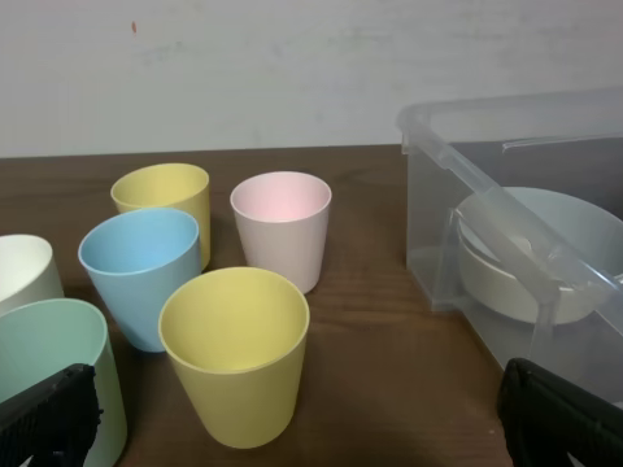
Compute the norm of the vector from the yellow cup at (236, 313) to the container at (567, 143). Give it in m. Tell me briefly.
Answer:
0.304 metres or so.
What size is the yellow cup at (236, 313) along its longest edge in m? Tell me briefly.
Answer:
0.097 metres, roughly.
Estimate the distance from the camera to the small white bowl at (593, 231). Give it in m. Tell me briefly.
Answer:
That's 0.304 metres.
